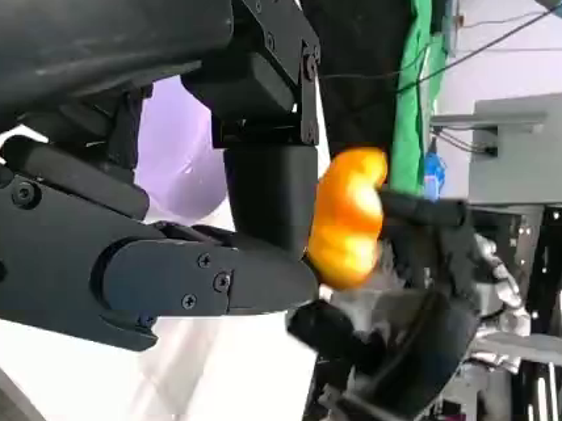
The spot at (431,362) lies at roughly 27.0 cm from the camera.
The spot at (167,211) lies at roughly 31.6 cm from the camera.
The spot at (398,387) lies at roughly 27.4 cm from the camera.
The spot at (150,175) lies at roughly 31.5 cm from the camera.
The spot at (348,238) lies at roughly 26.8 cm from the camera.
The distance separating the spot at (150,175) and the spot at (348,238) is roughly 12.9 cm.
The real-world distance between the spot at (167,211) and the spot at (398,387) is approximately 16.4 cm.
